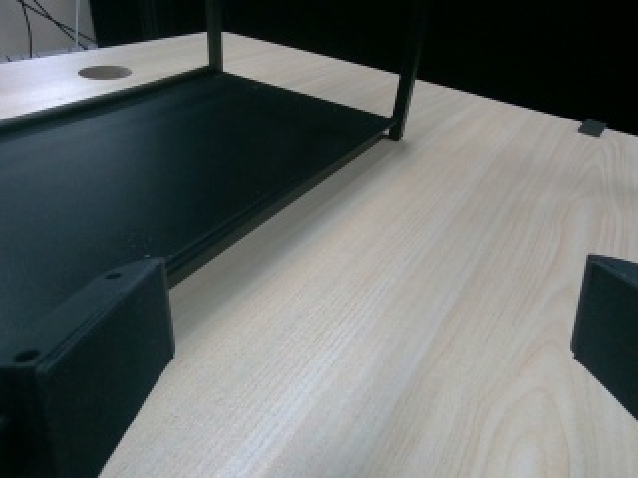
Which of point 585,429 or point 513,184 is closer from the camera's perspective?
point 585,429

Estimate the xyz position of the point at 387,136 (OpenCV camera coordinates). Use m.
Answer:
(0.055, -0.081, 0.342)

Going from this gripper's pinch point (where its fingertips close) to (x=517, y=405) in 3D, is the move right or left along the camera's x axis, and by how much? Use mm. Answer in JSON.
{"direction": "right", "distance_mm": 57}

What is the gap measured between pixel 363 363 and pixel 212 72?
0.332 m

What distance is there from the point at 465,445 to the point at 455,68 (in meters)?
0.716

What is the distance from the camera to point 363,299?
0.627 feet

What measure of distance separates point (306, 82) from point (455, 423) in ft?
1.238

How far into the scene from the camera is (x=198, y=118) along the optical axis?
0.321m

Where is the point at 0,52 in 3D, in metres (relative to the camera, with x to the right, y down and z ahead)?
(-1.013, -0.595, 1.417)

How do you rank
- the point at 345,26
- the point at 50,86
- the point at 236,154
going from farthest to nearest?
the point at 345,26, the point at 50,86, the point at 236,154

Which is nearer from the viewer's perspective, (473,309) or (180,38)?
(473,309)

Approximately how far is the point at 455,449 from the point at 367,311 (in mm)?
65

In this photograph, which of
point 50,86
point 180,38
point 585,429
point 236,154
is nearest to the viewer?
point 585,429

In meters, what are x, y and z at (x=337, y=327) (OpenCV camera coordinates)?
(0.008, 0.036, 0.177)

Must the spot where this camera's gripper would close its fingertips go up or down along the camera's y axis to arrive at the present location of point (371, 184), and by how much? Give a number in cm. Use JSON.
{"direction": "up", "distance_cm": 4.3}

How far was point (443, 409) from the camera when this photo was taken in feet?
0.490

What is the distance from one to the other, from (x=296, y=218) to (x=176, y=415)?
0.408ft

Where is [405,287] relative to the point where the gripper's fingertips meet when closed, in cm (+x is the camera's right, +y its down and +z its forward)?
(2.6, 1.5, 8.7)

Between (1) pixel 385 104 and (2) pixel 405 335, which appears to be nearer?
(2) pixel 405 335

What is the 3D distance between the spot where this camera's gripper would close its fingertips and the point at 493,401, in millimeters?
81

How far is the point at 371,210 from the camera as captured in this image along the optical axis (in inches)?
9.94

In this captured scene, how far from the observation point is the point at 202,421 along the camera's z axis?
0.457 feet

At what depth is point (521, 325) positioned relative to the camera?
0.187 meters

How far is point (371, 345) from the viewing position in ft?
0.560

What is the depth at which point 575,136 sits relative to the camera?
0.392 m

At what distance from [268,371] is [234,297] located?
0.041 m

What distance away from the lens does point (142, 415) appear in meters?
0.140
